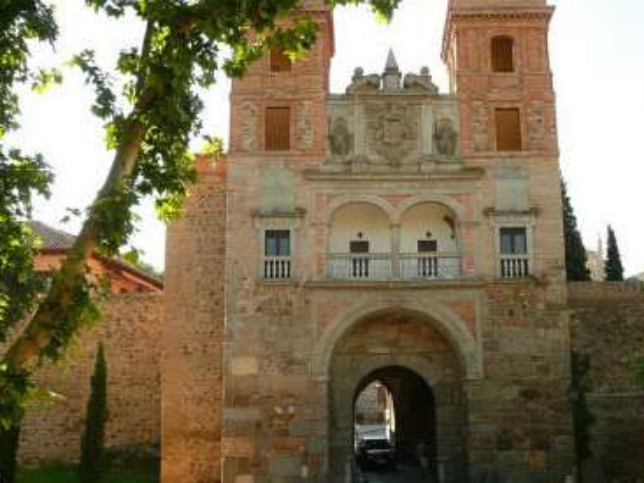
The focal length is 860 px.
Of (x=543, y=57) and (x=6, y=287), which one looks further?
(x=543, y=57)

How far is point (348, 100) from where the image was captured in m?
26.3

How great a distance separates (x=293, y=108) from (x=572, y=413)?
12.2 meters

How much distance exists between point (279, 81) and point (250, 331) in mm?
7694

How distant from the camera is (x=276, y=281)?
82.9ft

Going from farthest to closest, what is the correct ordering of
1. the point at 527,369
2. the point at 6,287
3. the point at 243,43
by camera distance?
1. the point at 527,369
2. the point at 6,287
3. the point at 243,43

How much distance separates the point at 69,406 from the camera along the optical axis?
3194 cm

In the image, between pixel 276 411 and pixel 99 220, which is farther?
pixel 276 411

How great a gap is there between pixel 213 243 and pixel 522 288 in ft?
31.5

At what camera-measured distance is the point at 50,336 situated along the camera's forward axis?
6.70 m

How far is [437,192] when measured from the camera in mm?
25791

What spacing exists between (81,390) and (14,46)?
26.3 m

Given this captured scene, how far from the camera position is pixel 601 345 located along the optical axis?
2633 cm

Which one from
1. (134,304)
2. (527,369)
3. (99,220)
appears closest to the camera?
(99,220)

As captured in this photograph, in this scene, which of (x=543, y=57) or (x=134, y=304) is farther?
(x=134, y=304)

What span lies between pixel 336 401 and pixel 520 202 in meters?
8.14

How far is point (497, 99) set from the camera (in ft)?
86.9

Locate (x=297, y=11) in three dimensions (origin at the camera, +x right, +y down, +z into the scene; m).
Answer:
(-0.24, -2.22, 8.23)

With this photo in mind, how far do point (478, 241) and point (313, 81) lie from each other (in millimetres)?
6999

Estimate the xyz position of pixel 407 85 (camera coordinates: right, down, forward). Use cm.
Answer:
(265, -482, 2636)

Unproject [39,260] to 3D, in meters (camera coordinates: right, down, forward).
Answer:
(-14.94, 1.01, 45.34)

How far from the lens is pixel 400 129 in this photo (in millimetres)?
26131

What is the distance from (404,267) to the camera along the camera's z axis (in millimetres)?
25643
